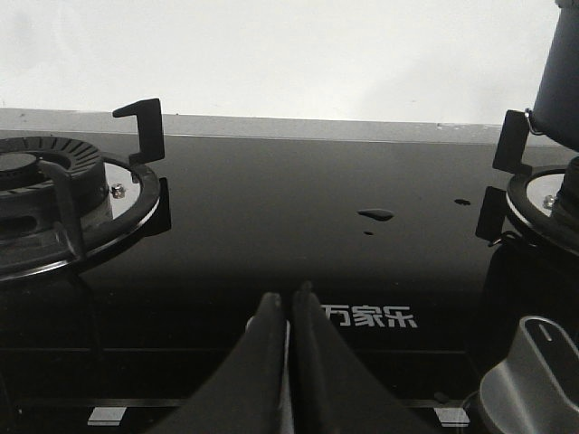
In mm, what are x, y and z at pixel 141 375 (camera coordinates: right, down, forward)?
(-62, 74, 189)

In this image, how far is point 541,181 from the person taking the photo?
0.36m

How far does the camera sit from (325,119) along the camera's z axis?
0.55 meters

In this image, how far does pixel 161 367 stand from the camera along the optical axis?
19.3 cm

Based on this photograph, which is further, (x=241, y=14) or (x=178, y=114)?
(x=178, y=114)

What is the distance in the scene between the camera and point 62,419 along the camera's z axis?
6.67 inches

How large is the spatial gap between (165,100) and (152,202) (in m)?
0.25

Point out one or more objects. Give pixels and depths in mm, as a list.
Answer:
- pot (563,73): 282 mm
- grey control knob (533,379): 149 mm

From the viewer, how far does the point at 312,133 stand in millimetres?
497

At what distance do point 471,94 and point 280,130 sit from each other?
240mm

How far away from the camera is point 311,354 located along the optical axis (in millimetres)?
85

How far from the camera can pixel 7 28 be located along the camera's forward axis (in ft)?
1.60

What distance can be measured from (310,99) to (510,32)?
0.783 ft

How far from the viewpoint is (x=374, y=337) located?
0.21 meters

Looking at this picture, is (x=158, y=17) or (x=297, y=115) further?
(x=297, y=115)

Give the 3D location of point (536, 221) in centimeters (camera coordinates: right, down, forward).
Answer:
(16.7, 1.5, 30.4)

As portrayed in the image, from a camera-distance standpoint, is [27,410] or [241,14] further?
[241,14]

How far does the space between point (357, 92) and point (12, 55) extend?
39.4 cm
